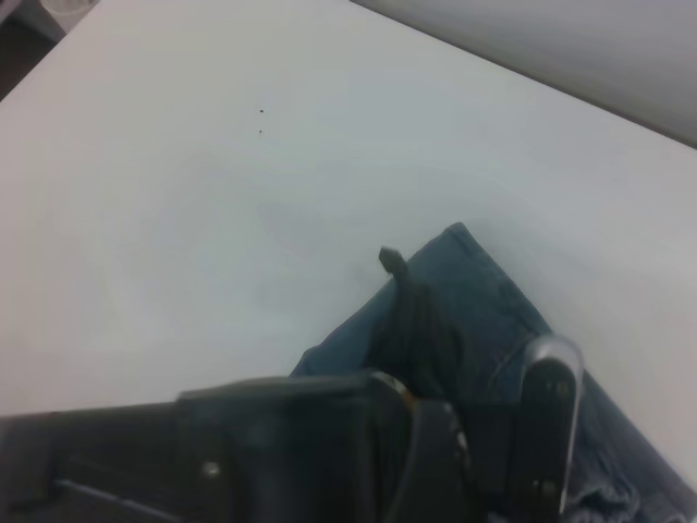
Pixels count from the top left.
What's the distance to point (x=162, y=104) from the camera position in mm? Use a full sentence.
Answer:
Judging by eye, point (x=162, y=104) is 741 millimeters from the camera.
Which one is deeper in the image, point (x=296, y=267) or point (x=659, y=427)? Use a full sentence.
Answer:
Of point (x=659, y=427) and point (x=296, y=267), the one sitting further away is point (x=296, y=267).
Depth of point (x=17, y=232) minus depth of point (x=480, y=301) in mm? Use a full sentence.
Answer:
Depth-wise, point (x=17, y=232) exceeds point (x=480, y=301) by 248 millimeters.
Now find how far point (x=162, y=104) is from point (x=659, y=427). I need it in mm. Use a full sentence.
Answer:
distance from point (x=659, y=427) to point (x=162, y=104) is roughly 583 millimeters
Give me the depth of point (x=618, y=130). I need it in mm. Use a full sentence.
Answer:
Measured from the camera, point (x=618, y=130) is 531 millimeters away.
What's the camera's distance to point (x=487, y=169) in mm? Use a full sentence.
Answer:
The estimated depth of point (x=487, y=169) from the camera is 558 millimeters.
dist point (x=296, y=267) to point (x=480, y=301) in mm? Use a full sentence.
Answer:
The segment joining point (x=296, y=267) and point (x=480, y=301) has a length of 172 millimeters.
